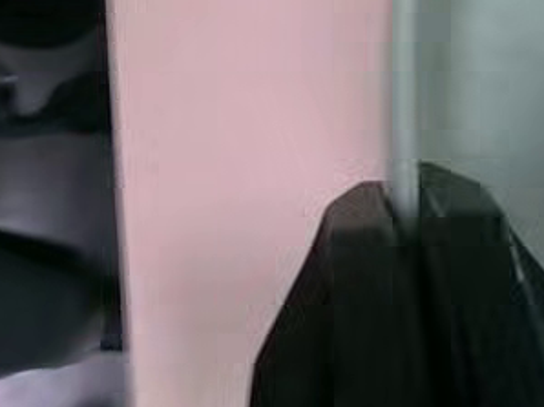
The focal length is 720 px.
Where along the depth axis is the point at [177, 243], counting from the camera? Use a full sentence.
From where the picture was taken, the point at [177, 243] is about 0.127 metres away.
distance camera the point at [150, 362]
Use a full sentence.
From the look of it, the point at [150, 362] is 0.127 metres from the camera.
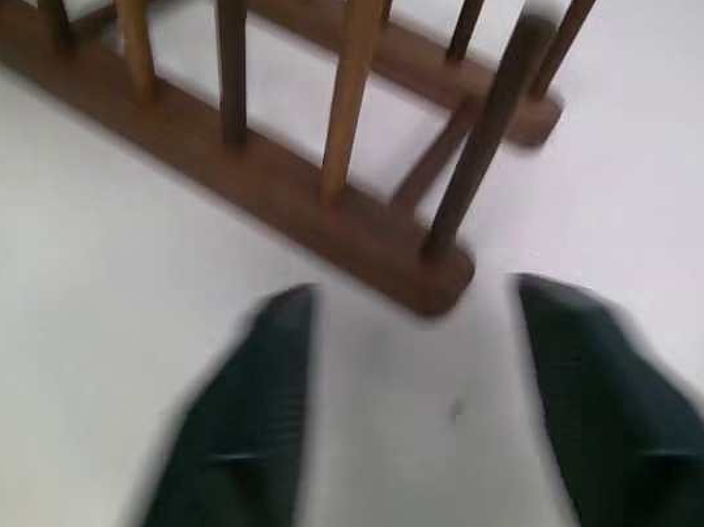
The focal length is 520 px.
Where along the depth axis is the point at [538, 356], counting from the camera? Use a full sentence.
From where the picture was taken, the point at [538, 356] is about 0.093 metres away.
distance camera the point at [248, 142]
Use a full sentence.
From the look of it, the point at [248, 142] is 0.173 metres from the camera.
